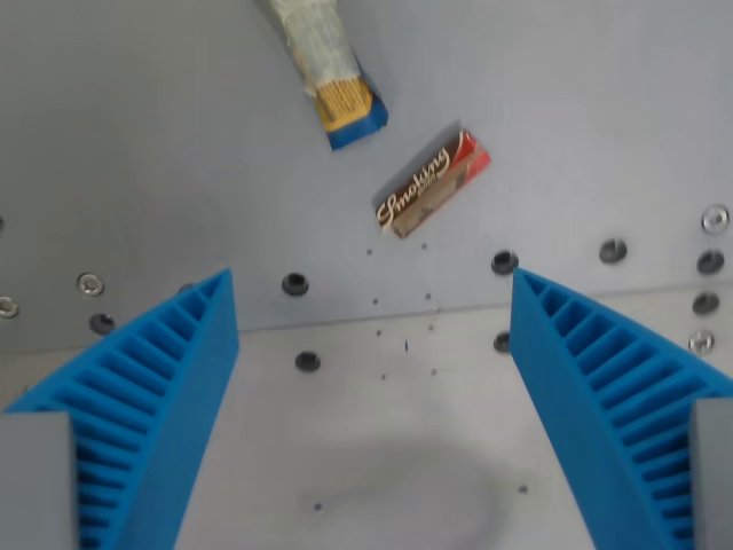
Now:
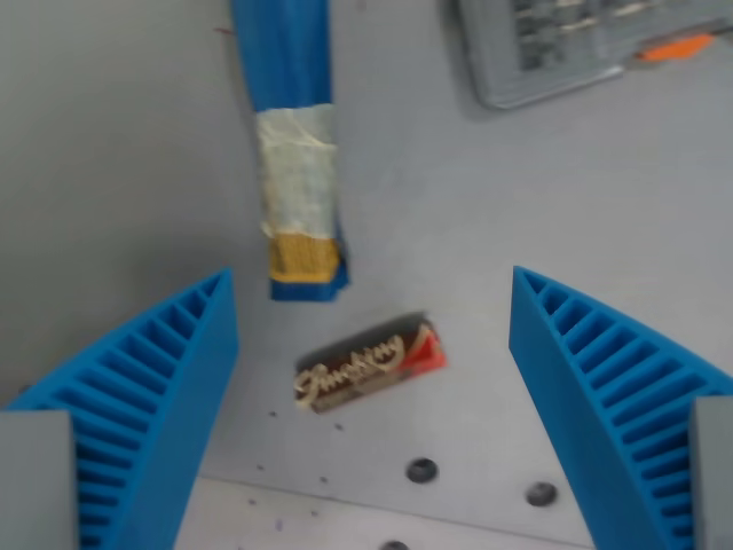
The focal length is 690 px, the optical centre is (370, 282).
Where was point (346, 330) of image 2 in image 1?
[401, 160]
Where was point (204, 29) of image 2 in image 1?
out of view
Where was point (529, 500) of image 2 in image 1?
[604, 259]
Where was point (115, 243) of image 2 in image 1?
[204, 149]
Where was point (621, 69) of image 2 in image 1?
out of view
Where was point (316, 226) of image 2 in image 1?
[343, 68]
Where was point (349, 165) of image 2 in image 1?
[355, 17]
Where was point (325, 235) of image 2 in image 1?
[352, 74]
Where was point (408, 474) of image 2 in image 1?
[495, 269]
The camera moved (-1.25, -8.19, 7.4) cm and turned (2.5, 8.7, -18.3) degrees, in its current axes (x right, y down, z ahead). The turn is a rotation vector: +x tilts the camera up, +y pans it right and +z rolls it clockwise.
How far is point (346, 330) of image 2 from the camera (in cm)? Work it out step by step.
In image 1: (401, 160)
Lens distortion: small
With the camera's turn undone = (401, 160) rotated by (-2.5, -8.7, 18.3) degrees = (330, 190)
Disparity in y = 190 - 330 = -140 px
Pixels from centre = 190 - 282 = -92 px
Depth = (focal length * move down - pixels from centre * move ahead) / disparity = (690 * (-8.19) - (-92) * 7.4) / (-140) = (-5651.1 - (-680.8)) / (-140) = -4970.3 / (-140) = 35.5 cm
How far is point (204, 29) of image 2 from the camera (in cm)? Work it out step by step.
In image 1: out of view, so can't triangulate
Depth by eye: about 29.3 cm
